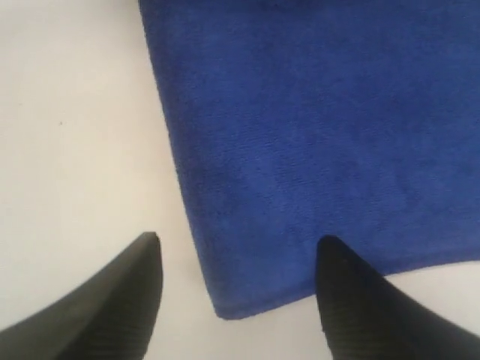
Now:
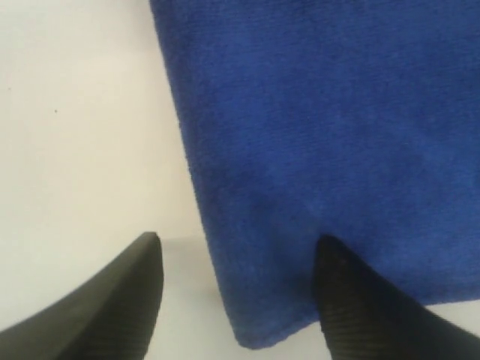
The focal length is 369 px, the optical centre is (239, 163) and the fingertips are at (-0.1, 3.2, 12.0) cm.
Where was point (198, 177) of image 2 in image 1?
[182, 176]
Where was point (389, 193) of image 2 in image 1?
[332, 190]
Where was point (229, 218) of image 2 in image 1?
[206, 210]
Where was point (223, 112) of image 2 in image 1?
[204, 125]
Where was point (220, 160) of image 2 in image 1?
[201, 162]
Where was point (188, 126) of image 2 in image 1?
[176, 135]
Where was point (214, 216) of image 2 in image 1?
[194, 208]
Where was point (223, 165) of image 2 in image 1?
[203, 166]
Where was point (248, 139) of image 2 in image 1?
[224, 147]
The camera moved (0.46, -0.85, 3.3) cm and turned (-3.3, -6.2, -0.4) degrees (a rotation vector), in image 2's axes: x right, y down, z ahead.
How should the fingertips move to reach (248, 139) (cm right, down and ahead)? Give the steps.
Same point in image 1: (224, 147)
Lens distortion: small, but there's too little parallax to triangulate reliably
Depth by eye: about 11.0 cm
Right of the camera = (x - centre x) * depth / focal length = (248 - 239) * 11.0 / 369 = 0.3 cm
Down from the camera = (y - centre y) * depth / focal length = (139 - 163) * 11.0 / 369 = -0.7 cm
From the fingertips = (right, down, depth) - fingertips = (0.3, -0.7, 11.0) - (-0.1, 3.2, 12.0) = (0.4, -3.9, -1.0) cm
Between the fingers? no
